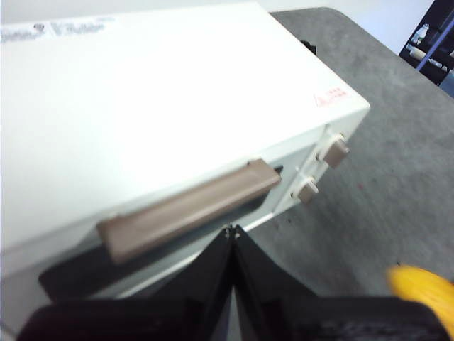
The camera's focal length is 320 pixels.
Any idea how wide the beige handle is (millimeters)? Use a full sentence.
To grasp the beige handle, the gripper must open about 25 mm.

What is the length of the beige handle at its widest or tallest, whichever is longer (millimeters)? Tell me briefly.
Lengthwise, the beige handle comes in at around 132 mm.

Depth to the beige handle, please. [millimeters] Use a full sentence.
Relative to the camera, the beige handle sits at a depth of 200 mm.

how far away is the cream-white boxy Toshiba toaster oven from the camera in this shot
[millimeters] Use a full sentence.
The cream-white boxy Toshiba toaster oven appears at a camera distance of 245 mm.

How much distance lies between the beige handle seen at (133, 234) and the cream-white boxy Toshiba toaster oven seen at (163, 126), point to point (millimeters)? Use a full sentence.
Measured in 3D, the distance from the beige handle seen at (133, 234) to the cream-white boxy Toshiba toaster oven seen at (163, 126) is 86 mm.

